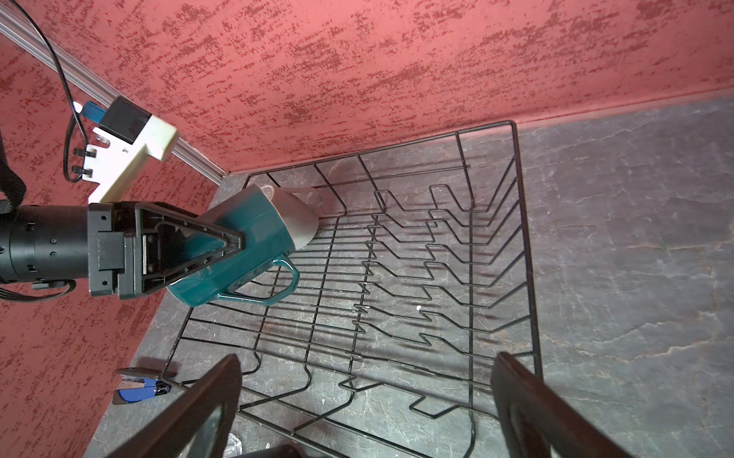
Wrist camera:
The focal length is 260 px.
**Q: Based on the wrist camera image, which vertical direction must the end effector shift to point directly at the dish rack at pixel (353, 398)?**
Down

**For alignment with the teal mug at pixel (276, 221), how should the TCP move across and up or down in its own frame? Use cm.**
Left by 8.4 centimeters, down by 2.9 centimeters

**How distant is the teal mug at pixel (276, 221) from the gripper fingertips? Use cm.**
About 19.3 centimeters

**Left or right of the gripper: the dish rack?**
Left

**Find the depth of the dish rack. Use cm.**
About 34.5 centimeters

